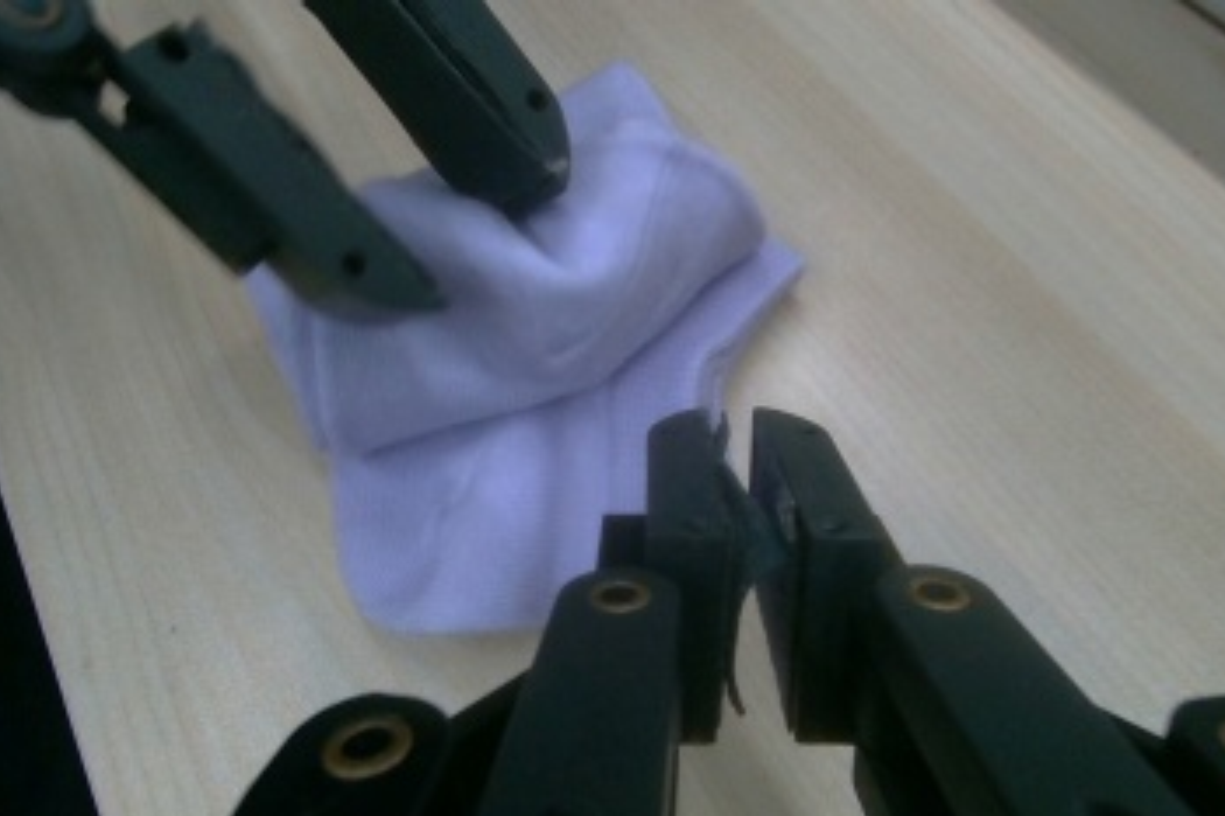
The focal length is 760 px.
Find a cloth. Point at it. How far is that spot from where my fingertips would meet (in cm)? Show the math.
Where the fingertips would meet: at (720, 464), depth: about 11.2 cm
Cloth: at (484, 404), depth: about 12.5 cm
Ahead = object depth - fingertip depth = 12.5 - 11.2 = 1.3 cm
Right of the fingertips: about -3.8 cm
Down from the fingertips: about -0.9 cm
Distance = sqrt(ahead^2 + right^2 + down^2) = sqrt(1.3^2 + (-3.8)^2 + (-0.9)^2) = 4.1 cm
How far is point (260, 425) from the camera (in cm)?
14.9
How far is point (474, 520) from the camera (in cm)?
11.3
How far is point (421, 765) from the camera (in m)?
0.05
